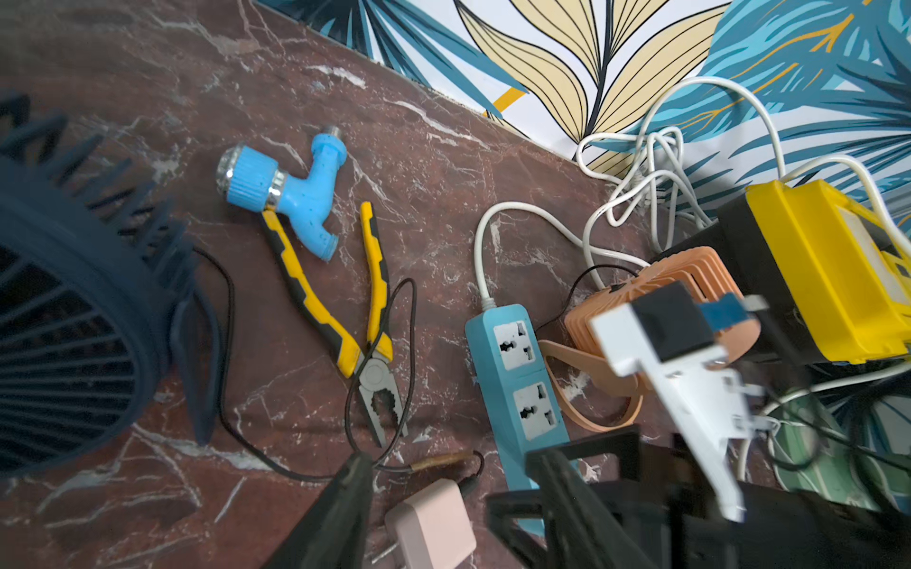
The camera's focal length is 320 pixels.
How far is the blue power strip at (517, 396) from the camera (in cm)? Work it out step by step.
True size ~ 5.6 cm
Opposite edges: (485, 406), (551, 387)
Size in pixels = sqrt((551 - 485)**2 + (406 - 387)**2) = 69 px
Distance = focal length * true size / size in pixels = 320 * 5.6 / 69 = 26.0 cm
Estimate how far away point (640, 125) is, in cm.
45.0
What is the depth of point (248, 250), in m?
0.225
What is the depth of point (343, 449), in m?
0.209
